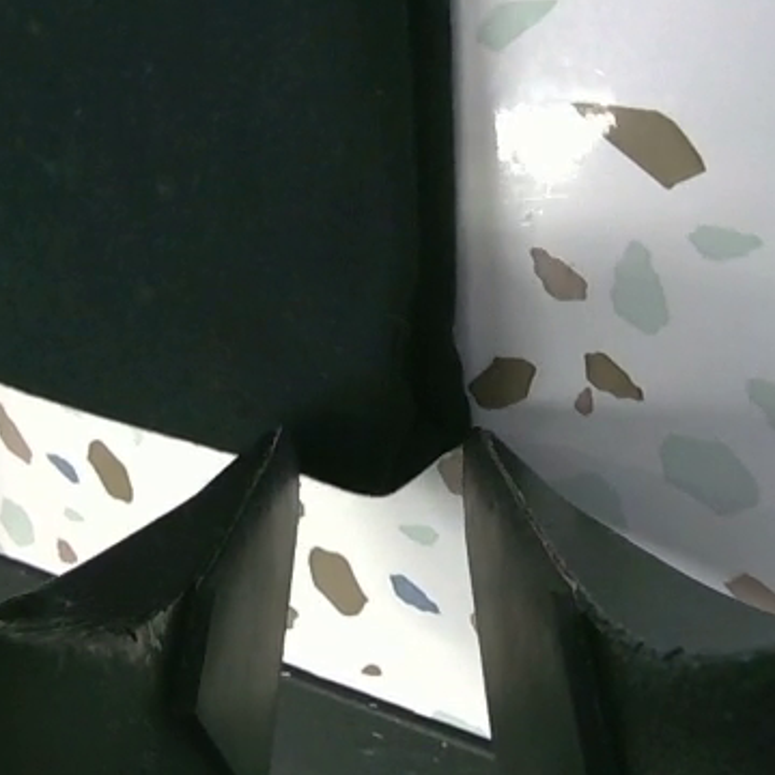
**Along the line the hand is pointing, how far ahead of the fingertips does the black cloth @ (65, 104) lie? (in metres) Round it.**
Approximately 0.06 metres.

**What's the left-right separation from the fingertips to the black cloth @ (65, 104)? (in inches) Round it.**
Just about 2 inches left.

